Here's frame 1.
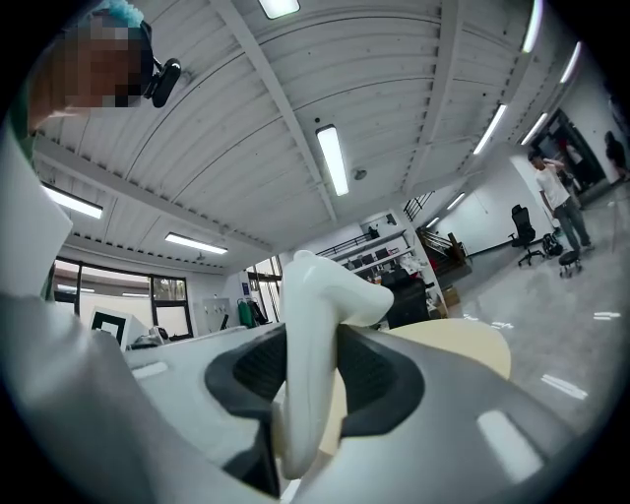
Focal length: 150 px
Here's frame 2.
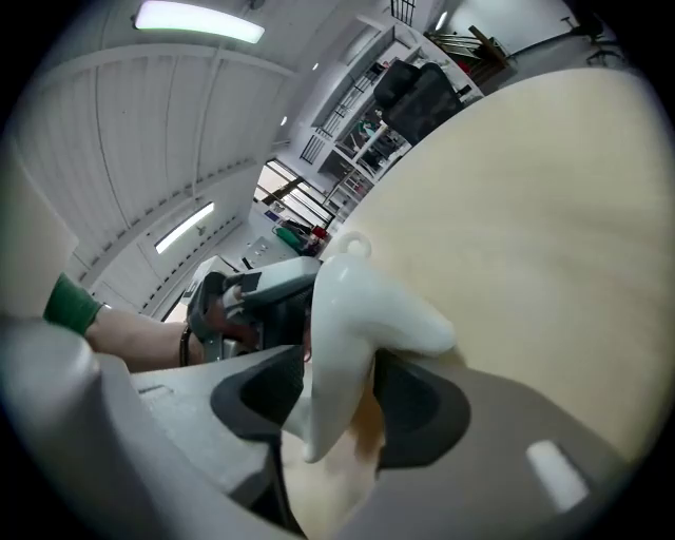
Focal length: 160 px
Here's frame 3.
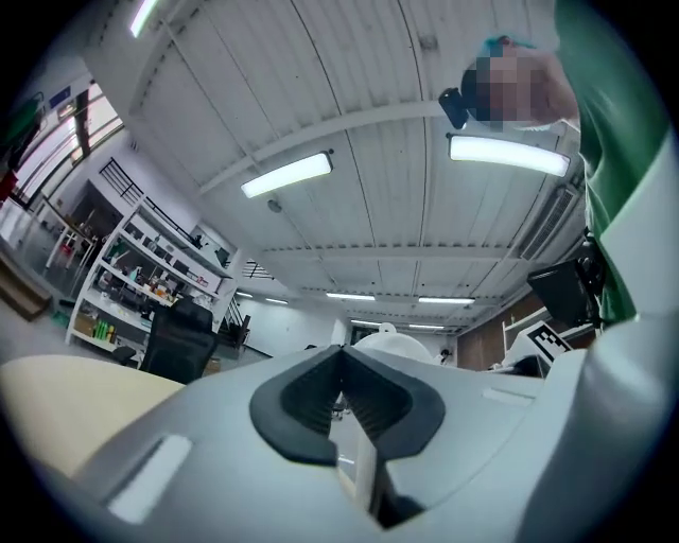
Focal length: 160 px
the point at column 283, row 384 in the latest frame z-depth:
0.057 m
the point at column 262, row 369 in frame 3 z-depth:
0.066 m
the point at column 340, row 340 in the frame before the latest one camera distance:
0.081 m
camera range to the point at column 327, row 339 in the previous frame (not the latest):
0.082 m
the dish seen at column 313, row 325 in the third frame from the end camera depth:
0.091 m
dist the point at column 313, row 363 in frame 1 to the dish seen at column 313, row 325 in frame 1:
0.028 m
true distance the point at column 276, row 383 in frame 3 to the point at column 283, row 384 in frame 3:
0.003 m
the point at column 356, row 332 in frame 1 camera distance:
0.084 m
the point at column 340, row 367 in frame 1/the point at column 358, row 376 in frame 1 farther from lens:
The point at column 340, row 367 in frame 1
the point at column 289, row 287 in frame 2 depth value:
0.113 m
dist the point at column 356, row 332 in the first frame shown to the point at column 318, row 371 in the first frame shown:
0.041 m
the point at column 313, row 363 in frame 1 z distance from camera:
0.086 m
